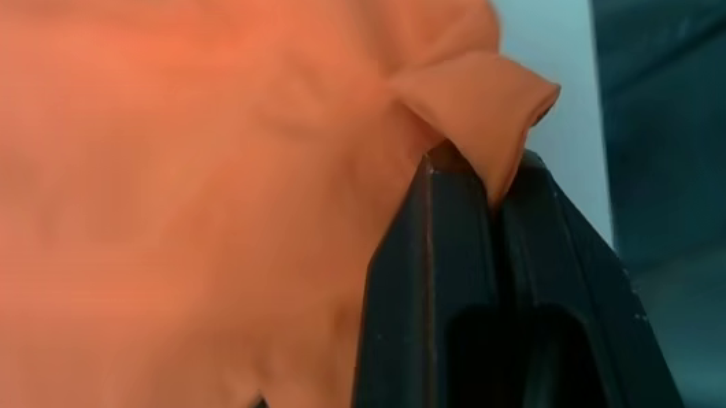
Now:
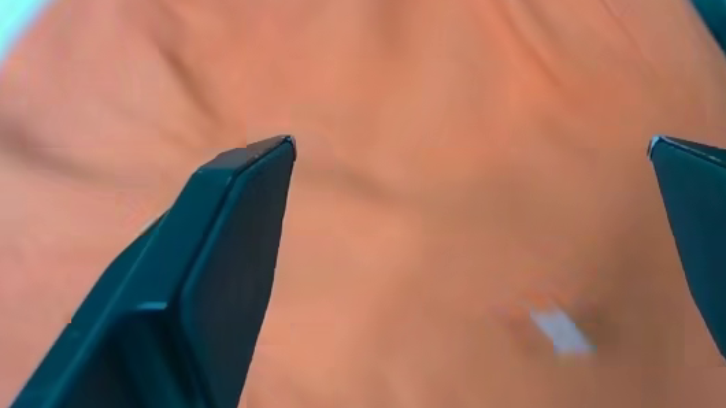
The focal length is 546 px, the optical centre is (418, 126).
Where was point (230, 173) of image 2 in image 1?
on the gripper
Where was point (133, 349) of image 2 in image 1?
on the gripper
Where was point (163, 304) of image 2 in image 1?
on the gripper
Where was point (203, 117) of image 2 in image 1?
out of view
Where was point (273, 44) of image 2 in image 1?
out of view
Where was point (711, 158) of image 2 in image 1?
on the gripper
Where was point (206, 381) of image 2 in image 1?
on the gripper
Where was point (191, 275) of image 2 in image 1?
on the gripper
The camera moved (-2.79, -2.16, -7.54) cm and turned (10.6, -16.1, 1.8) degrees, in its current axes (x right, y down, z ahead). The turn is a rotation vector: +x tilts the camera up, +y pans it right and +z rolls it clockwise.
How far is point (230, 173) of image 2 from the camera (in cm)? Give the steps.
In image 1: it moves with the camera, so can't triangulate
Estimated depth: about 7.9 cm
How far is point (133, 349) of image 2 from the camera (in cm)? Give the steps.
In image 1: it moves with the camera, so can't triangulate
Estimated depth: about 6.0 cm
